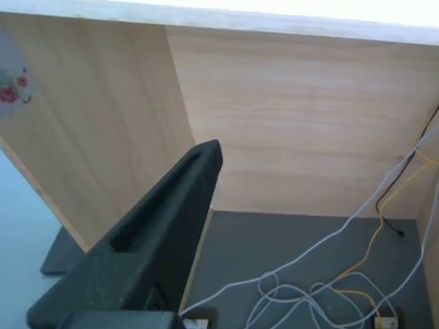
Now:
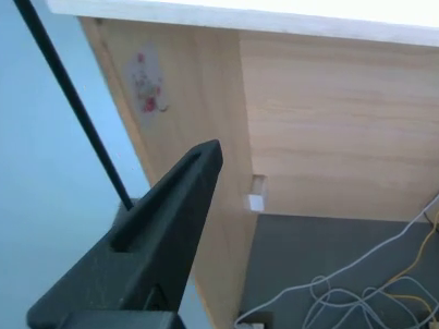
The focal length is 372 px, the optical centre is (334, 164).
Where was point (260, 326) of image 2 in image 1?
[204, 322]
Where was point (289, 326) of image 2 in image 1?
[233, 322]
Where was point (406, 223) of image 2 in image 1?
[361, 219]
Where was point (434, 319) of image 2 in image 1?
[378, 314]
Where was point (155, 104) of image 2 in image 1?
[16, 94]
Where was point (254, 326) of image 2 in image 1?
[198, 322]
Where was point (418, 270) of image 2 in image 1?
[367, 265]
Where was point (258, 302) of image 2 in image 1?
[201, 297]
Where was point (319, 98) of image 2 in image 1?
[255, 94]
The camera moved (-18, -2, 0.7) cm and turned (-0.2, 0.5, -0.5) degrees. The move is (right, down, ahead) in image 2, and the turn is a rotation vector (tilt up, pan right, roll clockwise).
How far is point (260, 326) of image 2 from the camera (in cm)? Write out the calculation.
Match in image 1: (204, 322)
Lens distortion: small
With the camera's turn undone = (204, 322) rotated by (0.2, -0.5, 0.5) degrees = (199, 320)
Parallax in x = 199 − 260 = -61 px
Pixels from centre = 199 − 334 = -135 px
Depth = (focal length × move right − pixels from centre × move ahead) ÷ parallax = (372 × (-18) − (-135) × 0.7) ÷ (-61) = (-6696 − (-94.5)) ÷ (-61) = -6601.5 ÷ (-61) = 108.2 cm
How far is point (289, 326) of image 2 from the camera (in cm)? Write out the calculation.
Match in image 1: (233, 322)
Lens distortion: small
With the camera's turn undone = (233, 322) rotated by (0.2, -0.5, 0.5) degrees = (228, 320)
Parallax in x = 228 − 289 = -61 px
Pixels from centre = 228 − 334 = -106 px
Depth = (focal length × move right − pixels from centre × move ahead) ÷ parallax = (372 × (-18) − (-106) × 0.7) ÷ (-61) = (-6696 − (-74.2)) ÷ (-61) = -6621.8 ÷ (-61) = 108.6 cm
